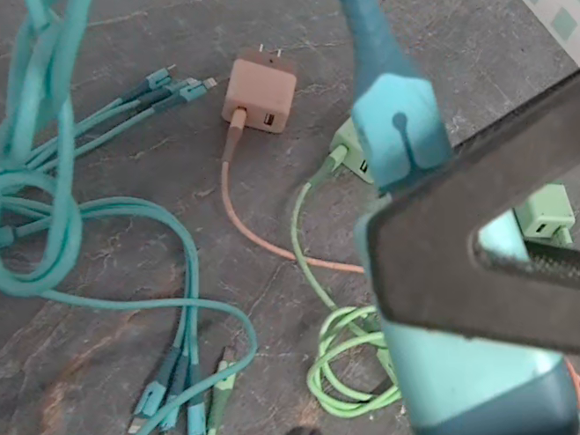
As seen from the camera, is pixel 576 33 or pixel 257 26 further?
pixel 576 33

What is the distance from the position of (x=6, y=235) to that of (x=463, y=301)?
316 mm

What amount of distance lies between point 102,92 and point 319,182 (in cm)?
14.0

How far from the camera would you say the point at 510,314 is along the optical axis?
0.087 meters

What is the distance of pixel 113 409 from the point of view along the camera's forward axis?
13.31 inches

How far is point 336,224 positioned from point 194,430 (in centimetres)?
13.9

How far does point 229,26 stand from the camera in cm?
47.8

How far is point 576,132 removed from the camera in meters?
0.079

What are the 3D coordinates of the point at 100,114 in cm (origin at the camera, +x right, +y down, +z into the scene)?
(-10.6, -6.2, 41.4)

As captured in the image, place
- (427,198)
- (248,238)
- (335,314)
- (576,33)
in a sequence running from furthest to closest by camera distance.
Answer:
(576,33) → (248,238) → (335,314) → (427,198)

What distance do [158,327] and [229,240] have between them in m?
0.058

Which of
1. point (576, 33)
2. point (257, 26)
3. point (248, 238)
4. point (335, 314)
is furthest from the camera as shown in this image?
point (576, 33)

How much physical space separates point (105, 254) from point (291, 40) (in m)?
0.206

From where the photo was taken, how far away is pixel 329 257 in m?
0.397

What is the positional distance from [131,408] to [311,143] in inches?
7.28

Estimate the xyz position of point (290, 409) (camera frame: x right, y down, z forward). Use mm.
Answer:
(6, 93, 349)

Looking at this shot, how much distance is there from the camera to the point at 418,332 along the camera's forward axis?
0.098 meters

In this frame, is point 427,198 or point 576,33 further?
point 576,33

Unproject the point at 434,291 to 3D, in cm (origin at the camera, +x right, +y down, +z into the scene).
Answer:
(2.2, 1.1, 9.1)

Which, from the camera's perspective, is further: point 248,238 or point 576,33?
point 576,33

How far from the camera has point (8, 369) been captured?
34.1 centimetres

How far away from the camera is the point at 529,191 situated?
8.4 cm

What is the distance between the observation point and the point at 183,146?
0.418 meters
